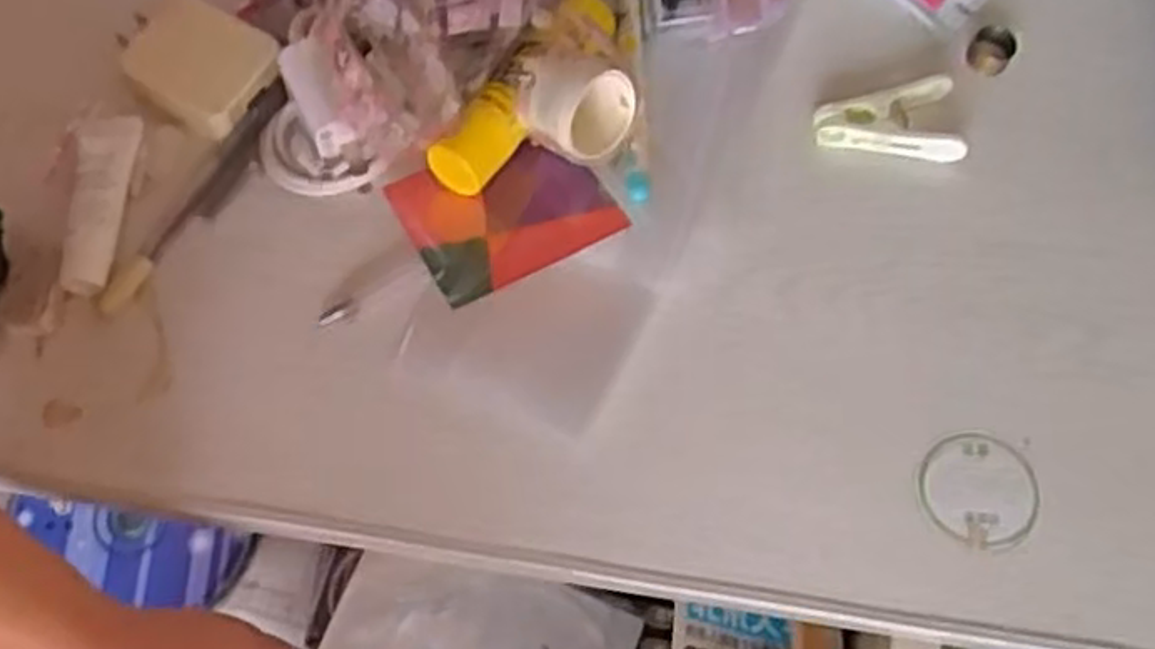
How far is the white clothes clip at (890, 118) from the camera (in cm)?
44.5
